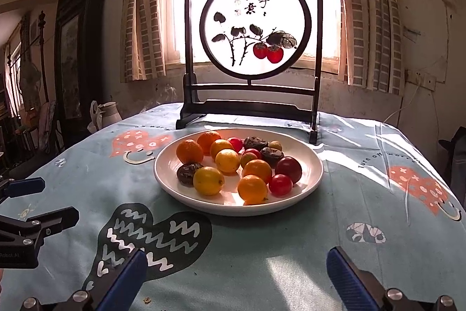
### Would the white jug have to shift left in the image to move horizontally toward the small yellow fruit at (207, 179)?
no

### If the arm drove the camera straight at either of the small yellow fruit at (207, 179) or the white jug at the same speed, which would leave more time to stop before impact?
the white jug

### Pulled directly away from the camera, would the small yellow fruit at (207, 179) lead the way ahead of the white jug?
no

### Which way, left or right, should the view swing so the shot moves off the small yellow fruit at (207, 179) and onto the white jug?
left

